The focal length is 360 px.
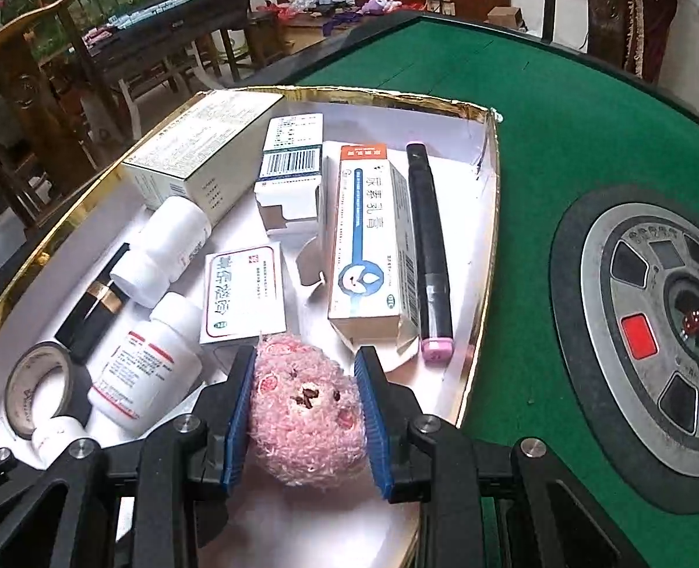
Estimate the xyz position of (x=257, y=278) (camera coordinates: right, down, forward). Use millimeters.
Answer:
(-36, -2, 140)

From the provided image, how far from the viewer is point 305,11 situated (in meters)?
1.924

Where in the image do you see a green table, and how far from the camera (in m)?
[544,130], 0.251 m

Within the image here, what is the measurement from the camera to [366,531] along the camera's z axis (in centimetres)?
11.0

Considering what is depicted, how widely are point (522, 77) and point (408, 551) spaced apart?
16.62 inches

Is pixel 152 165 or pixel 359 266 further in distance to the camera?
pixel 152 165

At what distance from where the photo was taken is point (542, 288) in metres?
0.167

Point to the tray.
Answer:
(483, 240)

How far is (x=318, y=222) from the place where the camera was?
17.0 cm

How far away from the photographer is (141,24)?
0.965 meters

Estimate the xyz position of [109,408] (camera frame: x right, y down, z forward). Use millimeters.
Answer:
(-91, 50, 110)

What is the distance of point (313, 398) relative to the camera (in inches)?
4.21

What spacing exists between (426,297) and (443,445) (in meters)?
0.078

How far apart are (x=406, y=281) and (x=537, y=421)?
86mm

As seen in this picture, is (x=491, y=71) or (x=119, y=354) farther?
(x=491, y=71)

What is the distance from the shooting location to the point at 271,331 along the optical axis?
0.128 meters

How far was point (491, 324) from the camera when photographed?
0.158 m

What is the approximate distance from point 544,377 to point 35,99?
1041 mm

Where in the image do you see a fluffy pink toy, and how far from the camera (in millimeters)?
[305,421], 100 millimeters

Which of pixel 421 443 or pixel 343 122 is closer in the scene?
pixel 421 443

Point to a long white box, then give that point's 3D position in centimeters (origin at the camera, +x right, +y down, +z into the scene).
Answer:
(366, 240), at (0.8, -2.0, 16.4)
